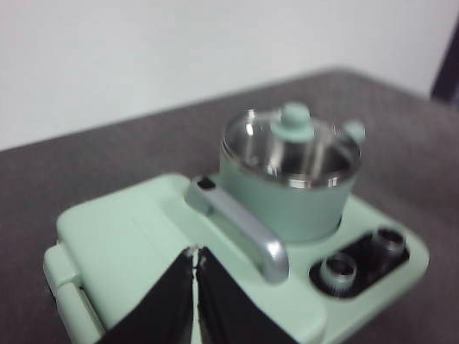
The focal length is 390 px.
If the robot turned its wrist camera as little as possible so that the lid just slipped out of view, would it turn left or right? Format: JSON -> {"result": "left"}
Moving sideways at a steady speed, the lid would exit the picture quickest by heading which way, right or left? Format: JSON -> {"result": "right"}
